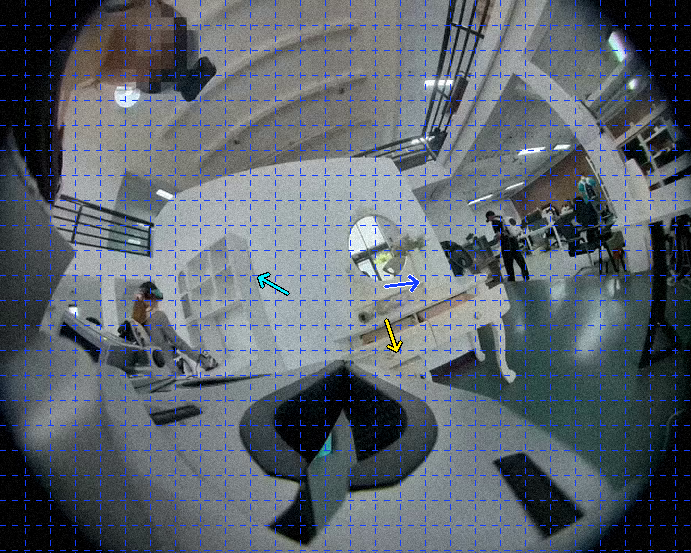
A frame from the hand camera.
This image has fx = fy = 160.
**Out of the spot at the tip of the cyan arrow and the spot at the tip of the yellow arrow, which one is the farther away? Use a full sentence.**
In this photo, of the spot at the tip of the cyan arrow and the spot at the tip of the yellow arrow, the more distant one is the spot at the tip of the cyan arrow.

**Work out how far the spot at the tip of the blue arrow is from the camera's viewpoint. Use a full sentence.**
Judging by eye, the spot at the tip of the blue arrow is 112 cm from the camera.

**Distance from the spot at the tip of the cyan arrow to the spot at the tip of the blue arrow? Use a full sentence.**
The Euclidean distance from the spot at the tip of the blue arrow to the spot at the tip of the cyan arrow measures 137 cm.

